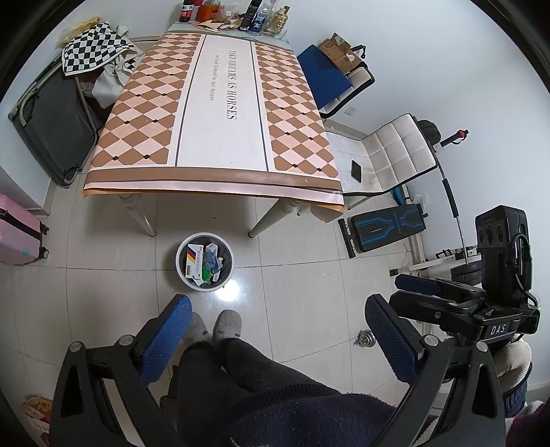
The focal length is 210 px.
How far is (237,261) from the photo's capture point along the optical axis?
112.4cm

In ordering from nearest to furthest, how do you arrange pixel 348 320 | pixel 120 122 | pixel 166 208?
1. pixel 120 122
2. pixel 166 208
3. pixel 348 320

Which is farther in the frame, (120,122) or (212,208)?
(212,208)

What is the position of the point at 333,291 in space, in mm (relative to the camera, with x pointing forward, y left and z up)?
(1350, -374, -375)

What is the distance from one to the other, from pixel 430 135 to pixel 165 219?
7.220 feet

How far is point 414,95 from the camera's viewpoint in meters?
1.36

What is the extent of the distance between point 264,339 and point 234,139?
100.1 centimetres

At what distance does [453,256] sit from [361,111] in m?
1.60

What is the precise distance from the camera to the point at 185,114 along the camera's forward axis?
45.1cm

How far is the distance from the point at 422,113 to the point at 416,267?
5.301 ft

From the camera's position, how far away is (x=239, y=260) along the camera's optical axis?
113.3 cm

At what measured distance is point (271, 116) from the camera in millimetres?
565

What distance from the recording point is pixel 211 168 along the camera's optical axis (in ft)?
1.42

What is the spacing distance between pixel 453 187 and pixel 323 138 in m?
1.93

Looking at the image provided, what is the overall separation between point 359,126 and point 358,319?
1.87m

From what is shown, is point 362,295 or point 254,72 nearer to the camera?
point 254,72

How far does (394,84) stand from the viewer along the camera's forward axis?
50.88 inches

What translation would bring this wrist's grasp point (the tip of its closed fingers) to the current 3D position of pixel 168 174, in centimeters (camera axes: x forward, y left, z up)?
(25.9, 22.8, 16.3)

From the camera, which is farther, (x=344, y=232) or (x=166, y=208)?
(x=344, y=232)

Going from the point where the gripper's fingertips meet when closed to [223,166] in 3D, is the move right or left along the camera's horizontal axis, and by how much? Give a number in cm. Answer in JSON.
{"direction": "left", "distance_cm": 12.0}

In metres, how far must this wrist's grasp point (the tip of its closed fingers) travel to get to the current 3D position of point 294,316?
1.15

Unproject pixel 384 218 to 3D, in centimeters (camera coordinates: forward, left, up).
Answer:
(165.1, -92.0, 14.8)

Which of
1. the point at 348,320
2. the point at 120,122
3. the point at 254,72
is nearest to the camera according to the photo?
the point at 120,122

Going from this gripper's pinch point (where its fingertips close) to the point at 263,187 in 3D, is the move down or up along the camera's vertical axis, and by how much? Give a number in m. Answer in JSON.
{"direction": "up", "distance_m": 0.146}

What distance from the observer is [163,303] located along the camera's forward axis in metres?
0.87

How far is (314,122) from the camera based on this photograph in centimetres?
63.9

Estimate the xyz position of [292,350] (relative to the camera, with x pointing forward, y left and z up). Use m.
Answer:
(1.118, -0.091, -0.677)
